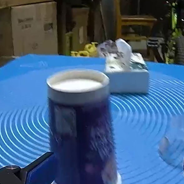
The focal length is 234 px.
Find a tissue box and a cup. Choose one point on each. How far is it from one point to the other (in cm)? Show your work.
Tissue box: at (127, 73), depth ~ 44.6 cm
Cup: at (83, 136), depth ~ 18.9 cm
Gap across the image ~ 9.1 cm
Depth gap = 44.6 - 18.9 = 25.7 cm
Distance = sqrt(gap across the image**2 + depth gap**2) = sqrt(9.1**2 + 25.7**2) = 27.3 cm
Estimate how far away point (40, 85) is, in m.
0.497
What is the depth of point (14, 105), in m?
0.404
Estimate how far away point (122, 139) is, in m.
0.326
